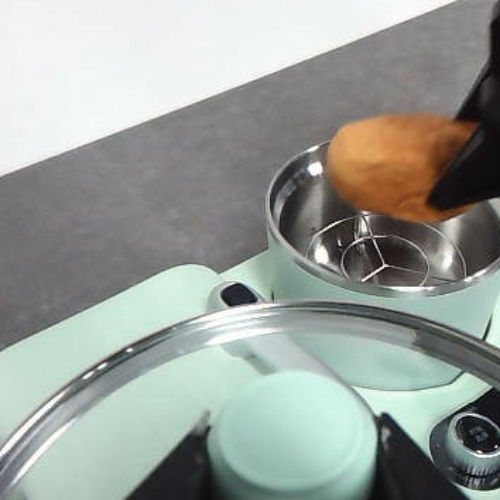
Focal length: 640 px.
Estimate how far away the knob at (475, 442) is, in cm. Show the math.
Actual span ≈ 3.4 cm
Edges: (475, 413), (475, 475)
Span in pixels = 475 − 413 = 62 px
Depth = focal length × actual span ÷ span in pixels = 640 × 3.4 ÷ 62 = 35.1 cm
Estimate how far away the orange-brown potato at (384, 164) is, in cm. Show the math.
Actual span ≈ 7.3 cm
Edges: (326, 159), (443, 169)
Span in pixels = √((443 − 326)² + (169 − 159)²) = 117 px
Depth = focal length × actual span ÷ span in pixels = 640 × 7.3 ÷ 117 = 39.9 cm
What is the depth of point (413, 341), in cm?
19.2
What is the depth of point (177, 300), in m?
0.424
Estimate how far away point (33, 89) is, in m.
0.642
